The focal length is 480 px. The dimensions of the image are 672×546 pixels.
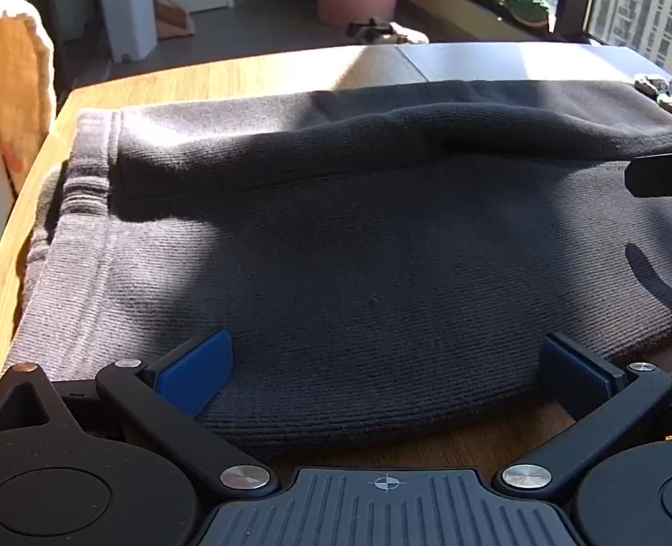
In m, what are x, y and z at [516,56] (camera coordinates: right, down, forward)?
(0.146, -0.176, 0.344)

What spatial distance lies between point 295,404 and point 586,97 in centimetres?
27.7

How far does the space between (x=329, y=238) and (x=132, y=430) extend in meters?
0.116

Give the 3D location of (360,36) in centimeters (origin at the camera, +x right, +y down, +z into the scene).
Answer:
(7.6, -85.3, 158.8)

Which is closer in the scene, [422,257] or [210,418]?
[210,418]

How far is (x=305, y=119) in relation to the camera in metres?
0.242

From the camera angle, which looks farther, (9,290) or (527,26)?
(527,26)

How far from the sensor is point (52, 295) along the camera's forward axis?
153mm

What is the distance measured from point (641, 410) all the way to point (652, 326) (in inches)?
3.80

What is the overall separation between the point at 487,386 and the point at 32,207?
0.237 m

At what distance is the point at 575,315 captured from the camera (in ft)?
0.506

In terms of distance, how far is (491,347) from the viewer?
0.487 ft

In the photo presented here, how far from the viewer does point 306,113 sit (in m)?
0.246

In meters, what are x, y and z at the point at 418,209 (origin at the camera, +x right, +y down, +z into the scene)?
(0.034, -0.026, 0.193)

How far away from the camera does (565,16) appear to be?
116.7 centimetres

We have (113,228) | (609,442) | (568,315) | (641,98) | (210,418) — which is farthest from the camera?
(641,98)

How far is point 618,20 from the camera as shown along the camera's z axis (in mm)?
1051

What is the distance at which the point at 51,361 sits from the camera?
5.32 inches

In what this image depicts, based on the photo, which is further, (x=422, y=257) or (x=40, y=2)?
(x=40, y=2)

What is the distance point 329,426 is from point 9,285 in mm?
160

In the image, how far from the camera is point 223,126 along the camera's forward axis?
0.775 feet

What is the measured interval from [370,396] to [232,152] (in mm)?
117

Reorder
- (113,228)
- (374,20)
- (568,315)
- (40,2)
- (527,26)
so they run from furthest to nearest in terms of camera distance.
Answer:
(374,20) > (527,26) > (40,2) > (113,228) > (568,315)
